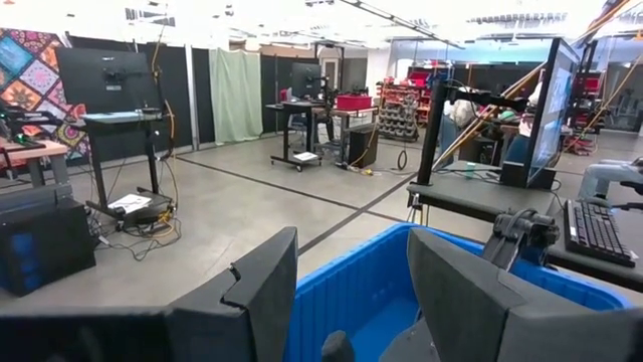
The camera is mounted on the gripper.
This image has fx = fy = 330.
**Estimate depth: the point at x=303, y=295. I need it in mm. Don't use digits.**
Five hundred forty-seven millimetres.

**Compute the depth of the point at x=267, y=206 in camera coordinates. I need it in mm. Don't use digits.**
Three thousand five hundred thirty-three millimetres.

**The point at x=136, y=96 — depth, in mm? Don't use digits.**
Two thousand nine hundred twenty-six millimetres.

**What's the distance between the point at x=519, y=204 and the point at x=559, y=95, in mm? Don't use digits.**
Three hundred ninety millimetres.

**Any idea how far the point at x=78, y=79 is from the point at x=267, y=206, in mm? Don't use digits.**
One thousand nine hundred eighty millimetres.

